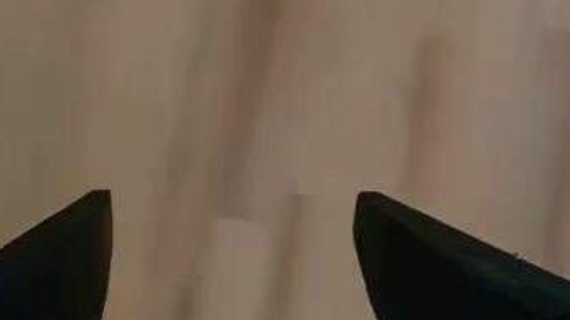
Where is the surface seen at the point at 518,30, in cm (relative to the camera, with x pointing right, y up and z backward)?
(17.7, 10.0, -44.6)

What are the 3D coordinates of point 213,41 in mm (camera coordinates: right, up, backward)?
(-52, 86, -383)

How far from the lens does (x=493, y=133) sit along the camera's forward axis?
1.454ft

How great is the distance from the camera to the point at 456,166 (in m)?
0.44

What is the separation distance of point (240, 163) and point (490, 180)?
0.19m

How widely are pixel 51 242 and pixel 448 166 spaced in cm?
39.0

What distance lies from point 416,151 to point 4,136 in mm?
302

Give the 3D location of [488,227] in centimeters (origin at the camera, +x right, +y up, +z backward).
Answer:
(15.1, -5.0, -44.5)

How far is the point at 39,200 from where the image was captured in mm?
219

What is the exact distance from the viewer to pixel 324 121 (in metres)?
0.41

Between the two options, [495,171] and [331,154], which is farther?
[495,171]

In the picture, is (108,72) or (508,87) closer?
(108,72)

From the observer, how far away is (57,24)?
0.715 ft

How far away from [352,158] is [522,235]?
0.15 m

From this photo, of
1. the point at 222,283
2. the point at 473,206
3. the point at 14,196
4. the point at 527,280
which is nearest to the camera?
the point at 527,280

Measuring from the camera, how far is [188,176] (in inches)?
15.06

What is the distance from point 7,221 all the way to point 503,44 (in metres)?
0.38

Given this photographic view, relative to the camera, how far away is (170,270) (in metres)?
0.38

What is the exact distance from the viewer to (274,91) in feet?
1.30

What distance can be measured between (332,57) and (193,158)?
126 mm

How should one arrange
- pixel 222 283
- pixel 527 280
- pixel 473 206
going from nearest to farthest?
pixel 527 280 → pixel 222 283 → pixel 473 206

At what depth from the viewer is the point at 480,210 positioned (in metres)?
0.44

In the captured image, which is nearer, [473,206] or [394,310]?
[394,310]
